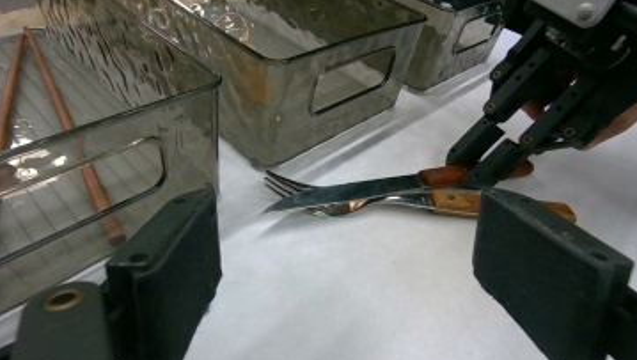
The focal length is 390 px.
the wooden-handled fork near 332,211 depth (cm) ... 22.7
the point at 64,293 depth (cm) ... 6.3
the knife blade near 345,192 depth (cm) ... 23.4
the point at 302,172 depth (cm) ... 25.1
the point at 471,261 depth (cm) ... 21.9
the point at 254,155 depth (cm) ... 24.2
